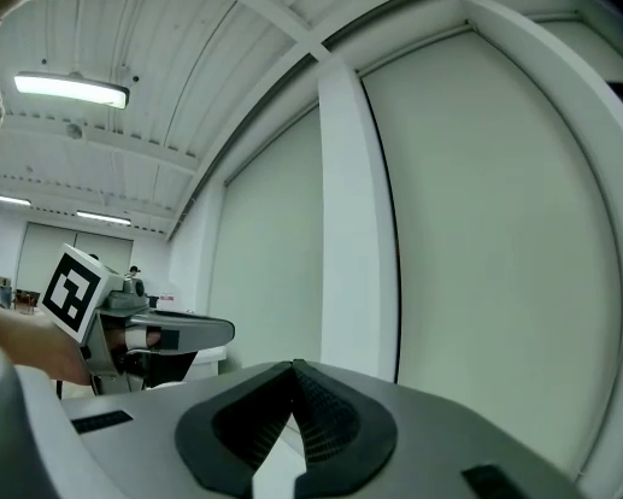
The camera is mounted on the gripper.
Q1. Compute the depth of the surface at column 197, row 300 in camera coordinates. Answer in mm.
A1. ~1683 mm

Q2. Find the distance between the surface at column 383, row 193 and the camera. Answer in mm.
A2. ~628 mm

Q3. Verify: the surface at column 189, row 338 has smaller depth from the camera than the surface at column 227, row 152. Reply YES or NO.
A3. YES

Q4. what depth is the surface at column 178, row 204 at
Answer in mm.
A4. ~2914 mm

